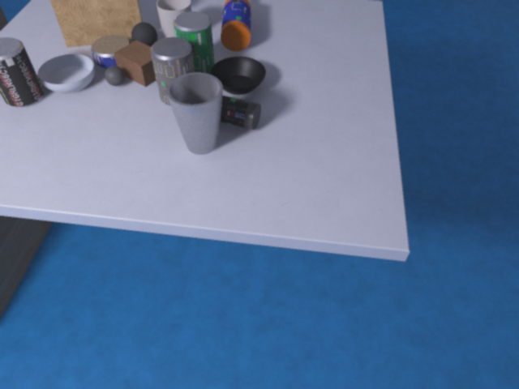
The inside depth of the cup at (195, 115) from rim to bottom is 11.7 cm.
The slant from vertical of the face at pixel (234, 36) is 0 deg.
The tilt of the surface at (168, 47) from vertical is 90 deg.
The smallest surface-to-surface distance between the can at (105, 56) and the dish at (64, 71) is 1.4 cm.
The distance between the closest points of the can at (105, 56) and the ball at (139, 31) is 0.8 cm.
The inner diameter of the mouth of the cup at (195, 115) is 7.9 cm.
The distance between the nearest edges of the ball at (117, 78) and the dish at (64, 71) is 2.5 cm.
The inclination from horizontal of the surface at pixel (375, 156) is 0 deg.
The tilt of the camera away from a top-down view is 40 deg.
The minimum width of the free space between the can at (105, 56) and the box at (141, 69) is 0.8 cm.
